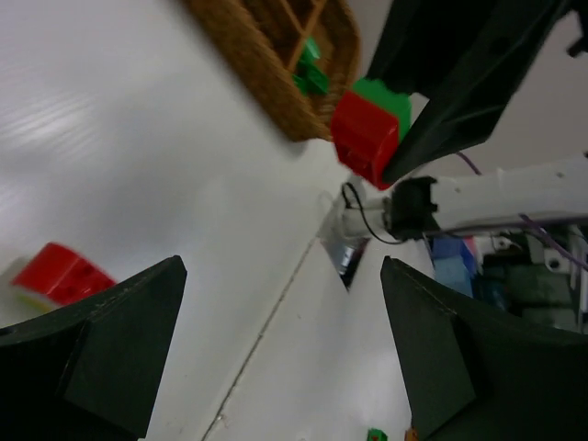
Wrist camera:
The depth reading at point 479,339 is 7.2 centimeters.
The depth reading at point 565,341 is 5.6 centimeters.
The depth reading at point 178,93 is 38.1 centimeters.
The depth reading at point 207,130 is 40.7 centimeters.
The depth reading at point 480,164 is 80.1 centimeters.
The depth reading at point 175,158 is 36.7 centimeters.
